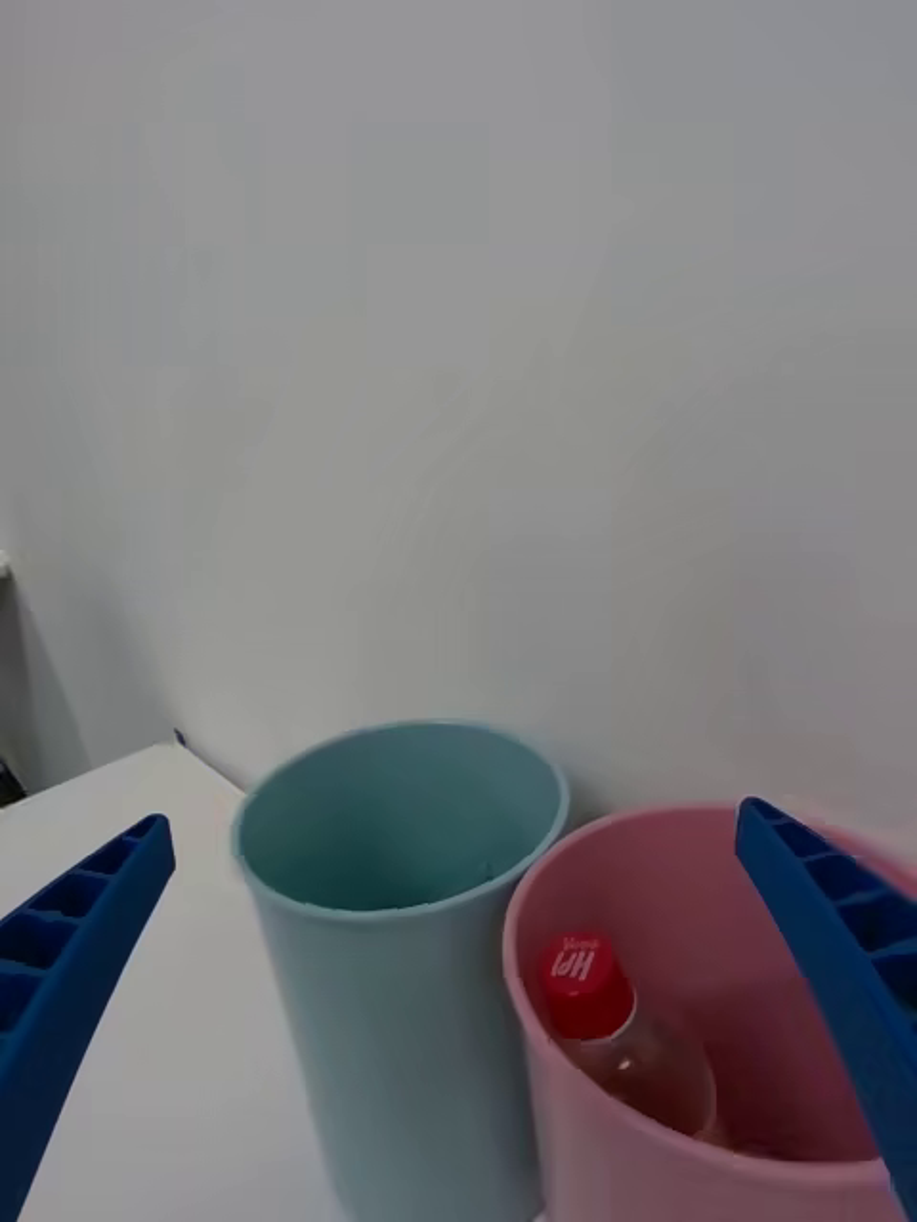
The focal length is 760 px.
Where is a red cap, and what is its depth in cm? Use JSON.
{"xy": [583, 986], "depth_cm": 27.2}
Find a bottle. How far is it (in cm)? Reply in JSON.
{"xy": [597, 1016], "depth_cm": 27.3}
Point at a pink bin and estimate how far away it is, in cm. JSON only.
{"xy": [677, 905], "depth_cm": 34.6}
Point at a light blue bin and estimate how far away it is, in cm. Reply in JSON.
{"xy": [383, 892], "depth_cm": 46.0}
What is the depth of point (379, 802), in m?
0.45
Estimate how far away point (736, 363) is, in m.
0.29
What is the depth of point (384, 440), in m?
0.46
